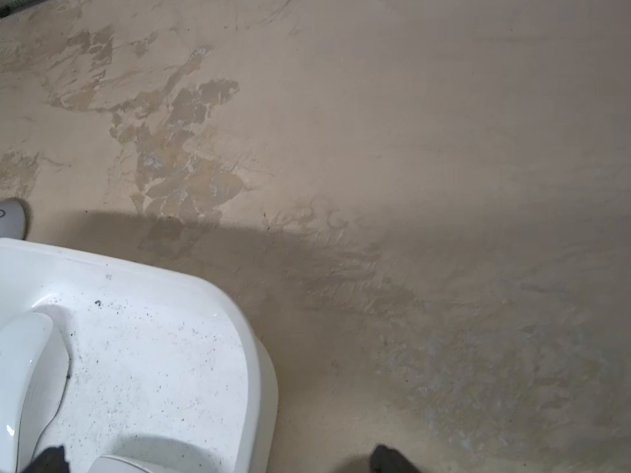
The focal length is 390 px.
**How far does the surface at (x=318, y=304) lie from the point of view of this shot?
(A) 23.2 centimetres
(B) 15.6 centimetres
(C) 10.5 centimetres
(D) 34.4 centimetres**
A

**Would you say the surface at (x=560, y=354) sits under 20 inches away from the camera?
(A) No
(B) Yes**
B

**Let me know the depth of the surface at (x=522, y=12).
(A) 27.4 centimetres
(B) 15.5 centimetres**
A

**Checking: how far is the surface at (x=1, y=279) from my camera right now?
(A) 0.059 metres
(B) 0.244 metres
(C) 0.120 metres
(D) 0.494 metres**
B

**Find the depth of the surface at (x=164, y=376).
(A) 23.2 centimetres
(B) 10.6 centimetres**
A

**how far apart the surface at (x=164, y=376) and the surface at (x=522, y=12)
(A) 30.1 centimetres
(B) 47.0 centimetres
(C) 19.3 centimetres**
A

